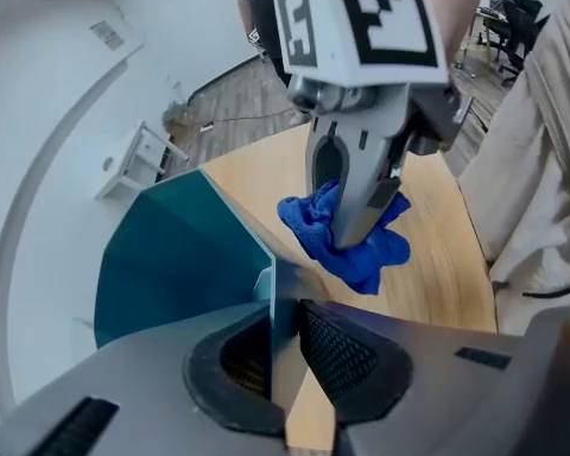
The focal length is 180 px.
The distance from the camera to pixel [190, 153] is 215.5 cm.
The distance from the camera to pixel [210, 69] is 255.3 cm.
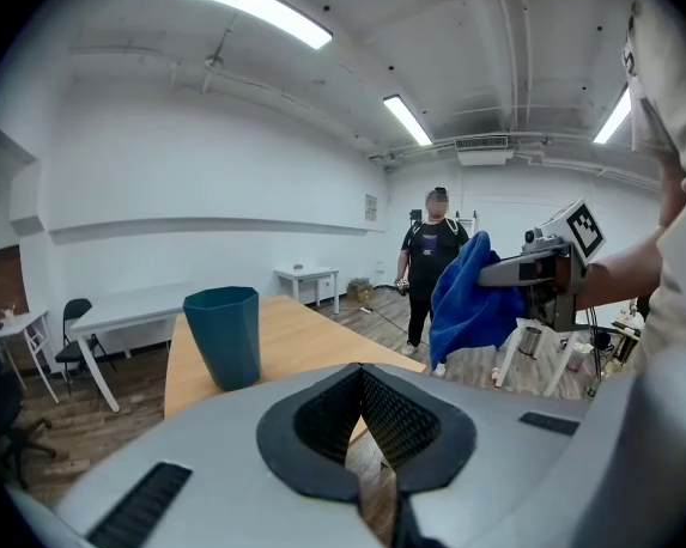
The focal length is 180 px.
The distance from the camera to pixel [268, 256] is 262.9 cm.
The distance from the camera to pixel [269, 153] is 224.2 cm.
